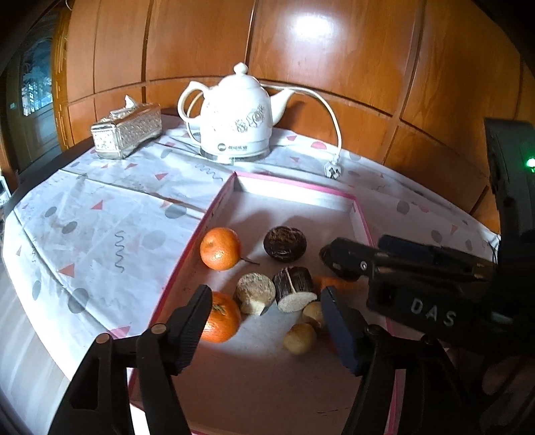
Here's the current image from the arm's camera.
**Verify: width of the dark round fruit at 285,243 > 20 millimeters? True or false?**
True

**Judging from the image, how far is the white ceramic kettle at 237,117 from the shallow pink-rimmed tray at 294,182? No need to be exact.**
The actual distance between the white ceramic kettle at 237,117 and the shallow pink-rimmed tray at 294,182 is close to 164 millimeters.

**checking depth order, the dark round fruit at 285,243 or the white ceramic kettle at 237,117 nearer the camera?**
Looking at the dark round fruit at 285,243 and the white ceramic kettle at 237,117, what sits nearer the lens is the dark round fruit.

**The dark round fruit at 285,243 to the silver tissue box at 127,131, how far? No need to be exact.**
In the real scene, the dark round fruit at 285,243 and the silver tissue box at 127,131 are separated by 439 millimeters, point to point.

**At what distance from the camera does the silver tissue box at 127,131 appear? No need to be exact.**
In camera coordinates, the silver tissue box at 127,131 has a depth of 348 millimeters.

